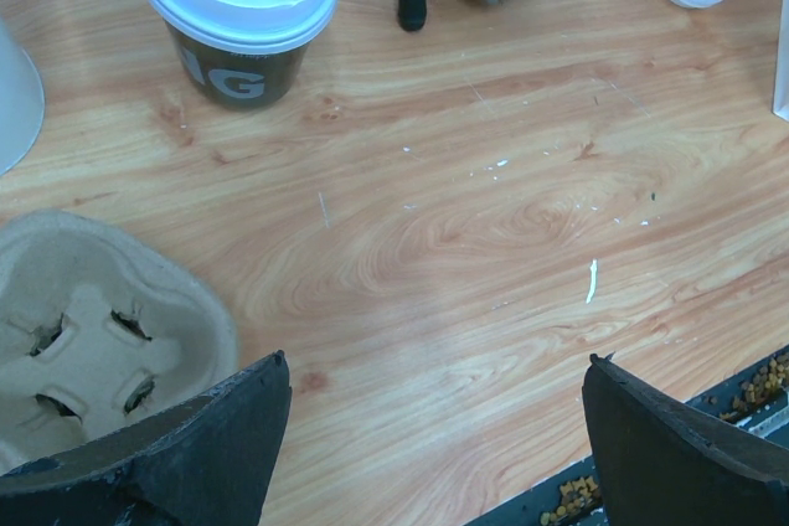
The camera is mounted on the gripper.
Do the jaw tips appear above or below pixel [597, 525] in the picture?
The jaw tips appear above pixel [597, 525] in the picture.

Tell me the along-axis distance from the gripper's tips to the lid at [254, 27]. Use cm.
Looks like 15.8 cm.

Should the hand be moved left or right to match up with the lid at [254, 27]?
It's left for the lid at [254, 27].

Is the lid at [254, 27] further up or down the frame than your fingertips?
In the frame, the lid at [254, 27] appears further up.

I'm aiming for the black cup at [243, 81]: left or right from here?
Pretty sure it's left.

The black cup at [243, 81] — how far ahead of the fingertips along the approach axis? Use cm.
Approximately 18.2 cm.

